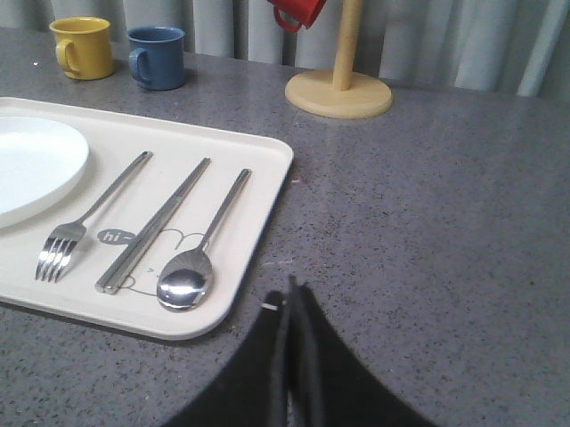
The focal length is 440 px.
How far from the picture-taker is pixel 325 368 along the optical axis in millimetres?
76

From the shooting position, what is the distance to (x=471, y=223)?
0.397 m

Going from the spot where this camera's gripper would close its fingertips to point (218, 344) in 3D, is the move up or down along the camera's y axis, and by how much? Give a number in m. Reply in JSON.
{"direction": "down", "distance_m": 0.059}

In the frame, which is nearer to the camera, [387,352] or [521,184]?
[387,352]

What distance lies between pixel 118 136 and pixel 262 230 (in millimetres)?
224

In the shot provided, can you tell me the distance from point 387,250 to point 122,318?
0.209 m

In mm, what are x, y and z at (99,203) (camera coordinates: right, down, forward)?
(-156, 0, 376)

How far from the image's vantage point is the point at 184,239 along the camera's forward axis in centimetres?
35.9

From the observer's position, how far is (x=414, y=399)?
0.848ft

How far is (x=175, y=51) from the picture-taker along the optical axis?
595mm

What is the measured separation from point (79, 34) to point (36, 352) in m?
0.463

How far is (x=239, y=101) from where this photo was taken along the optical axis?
1.931 feet

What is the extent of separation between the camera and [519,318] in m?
0.312

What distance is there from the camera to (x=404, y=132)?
53.9 centimetres

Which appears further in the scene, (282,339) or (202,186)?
(202,186)

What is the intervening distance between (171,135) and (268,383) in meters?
0.456

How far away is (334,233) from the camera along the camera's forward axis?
37.7 centimetres

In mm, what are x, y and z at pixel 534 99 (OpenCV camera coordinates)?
(370, -153, 649)

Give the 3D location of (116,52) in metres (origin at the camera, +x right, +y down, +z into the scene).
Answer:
(-0.269, -0.244, 0.717)

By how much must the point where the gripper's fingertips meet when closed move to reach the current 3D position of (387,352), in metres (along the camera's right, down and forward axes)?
(0.065, 0.064, 0.166)

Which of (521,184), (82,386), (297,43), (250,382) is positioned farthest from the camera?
(297,43)

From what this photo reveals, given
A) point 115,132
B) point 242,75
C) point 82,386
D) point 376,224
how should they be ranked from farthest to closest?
1. point 242,75
2. point 115,132
3. point 376,224
4. point 82,386

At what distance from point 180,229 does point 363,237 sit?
6.13 inches

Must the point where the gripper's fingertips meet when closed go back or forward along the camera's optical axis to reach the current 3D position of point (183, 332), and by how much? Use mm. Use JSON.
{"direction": "forward", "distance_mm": 155}

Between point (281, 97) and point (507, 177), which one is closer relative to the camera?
point (507, 177)

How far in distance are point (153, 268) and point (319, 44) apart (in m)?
0.523

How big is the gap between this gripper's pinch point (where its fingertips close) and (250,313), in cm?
19.3
